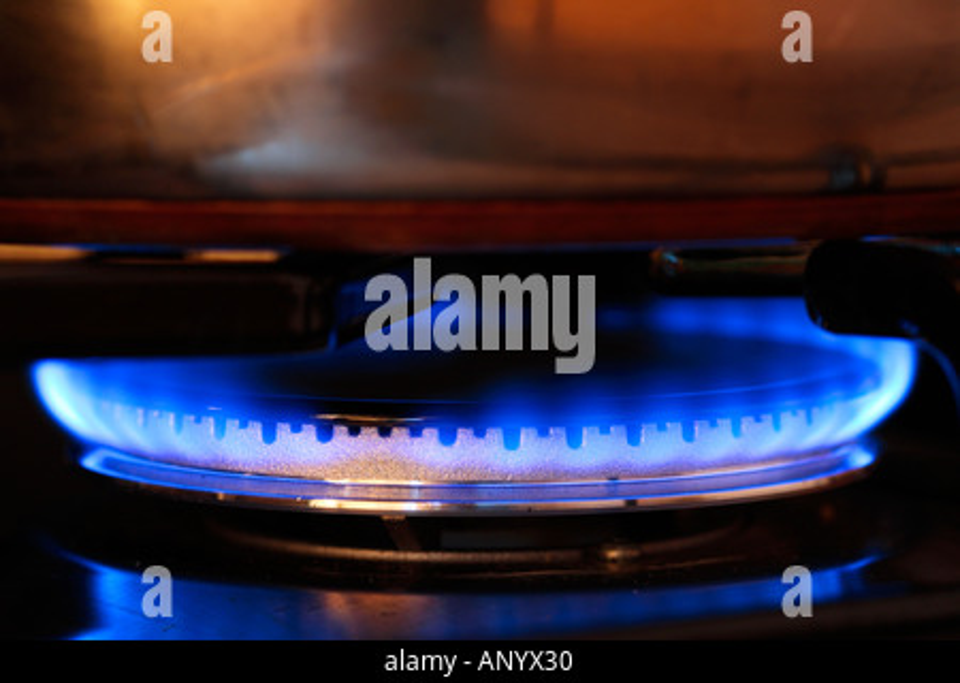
The depth gap between the spot at pixel (126, 139) and the farther spot at pixel (120, 568) is 3.0 cm.
The burner base sits 21.4 cm from the camera.
The spot at pixel (75, 35) has a depth from the camera of 18.9 cm.
